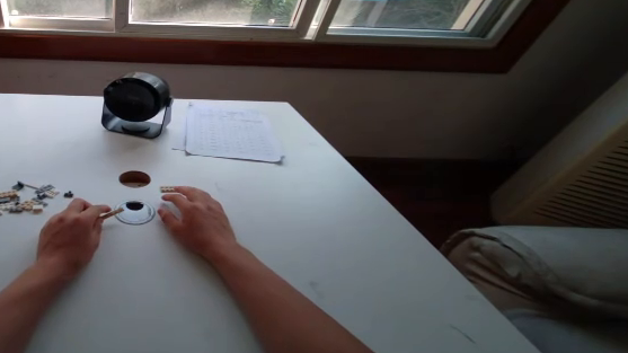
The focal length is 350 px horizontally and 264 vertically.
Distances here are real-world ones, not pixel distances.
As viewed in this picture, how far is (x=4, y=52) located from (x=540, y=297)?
188.6 cm

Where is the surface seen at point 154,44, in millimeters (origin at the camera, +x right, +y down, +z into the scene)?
(-580, -709, 1290)

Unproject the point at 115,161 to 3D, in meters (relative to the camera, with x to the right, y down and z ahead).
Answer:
(-0.372, -0.022, 0.653)

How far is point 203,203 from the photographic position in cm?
54.8

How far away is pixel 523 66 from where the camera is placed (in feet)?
7.14

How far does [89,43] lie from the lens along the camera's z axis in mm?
1128

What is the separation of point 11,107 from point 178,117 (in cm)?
46.3

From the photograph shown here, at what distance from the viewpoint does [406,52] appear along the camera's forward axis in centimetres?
192.3

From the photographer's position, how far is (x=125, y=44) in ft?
4.01

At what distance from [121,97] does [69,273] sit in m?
0.47

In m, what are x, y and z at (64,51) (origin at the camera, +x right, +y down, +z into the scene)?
(-0.919, -0.652, 1.115)

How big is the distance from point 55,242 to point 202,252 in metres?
0.20

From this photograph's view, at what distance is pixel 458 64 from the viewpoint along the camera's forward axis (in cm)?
214.4

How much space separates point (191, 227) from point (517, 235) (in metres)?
1.03

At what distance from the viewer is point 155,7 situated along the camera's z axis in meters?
1.09

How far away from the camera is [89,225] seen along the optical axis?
0.43m

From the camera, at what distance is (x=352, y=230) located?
0.70m
